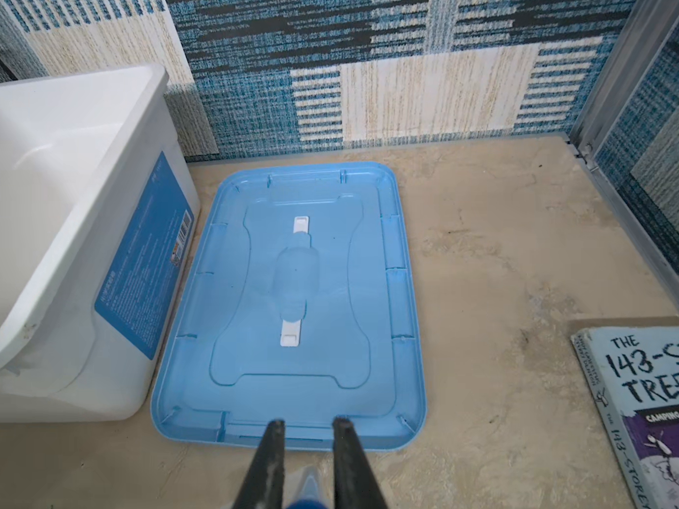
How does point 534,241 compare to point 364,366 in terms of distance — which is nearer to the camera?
point 364,366

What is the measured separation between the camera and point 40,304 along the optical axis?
0.170m

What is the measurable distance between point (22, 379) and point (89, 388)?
56mm

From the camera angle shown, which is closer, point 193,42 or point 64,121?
point 64,121

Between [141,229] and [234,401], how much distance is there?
173mm

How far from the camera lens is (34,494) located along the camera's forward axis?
0.261 metres

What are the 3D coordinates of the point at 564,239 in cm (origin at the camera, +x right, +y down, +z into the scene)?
(24.6, -1.6, 39.2)

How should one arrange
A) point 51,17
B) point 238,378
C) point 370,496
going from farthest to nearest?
point 51,17 → point 238,378 → point 370,496

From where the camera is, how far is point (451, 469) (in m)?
0.268

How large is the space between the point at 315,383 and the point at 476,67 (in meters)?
0.432

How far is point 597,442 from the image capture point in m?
0.277

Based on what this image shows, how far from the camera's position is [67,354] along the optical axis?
202mm

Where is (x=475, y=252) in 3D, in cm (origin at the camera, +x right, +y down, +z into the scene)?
(15.0, -0.2, 38.7)

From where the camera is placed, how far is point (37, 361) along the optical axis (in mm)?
181

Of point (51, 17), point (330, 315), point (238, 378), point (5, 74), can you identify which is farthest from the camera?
point (5, 74)

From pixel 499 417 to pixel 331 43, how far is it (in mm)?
437

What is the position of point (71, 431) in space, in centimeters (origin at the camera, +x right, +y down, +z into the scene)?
(-25.3, 15.7, 29.0)

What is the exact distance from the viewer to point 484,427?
11.18 inches

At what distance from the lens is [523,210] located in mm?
420

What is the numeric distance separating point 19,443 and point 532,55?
704 mm

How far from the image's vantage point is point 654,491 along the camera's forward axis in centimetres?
24.0

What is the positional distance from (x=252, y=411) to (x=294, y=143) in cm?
39.1

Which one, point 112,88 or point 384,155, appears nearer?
point 112,88
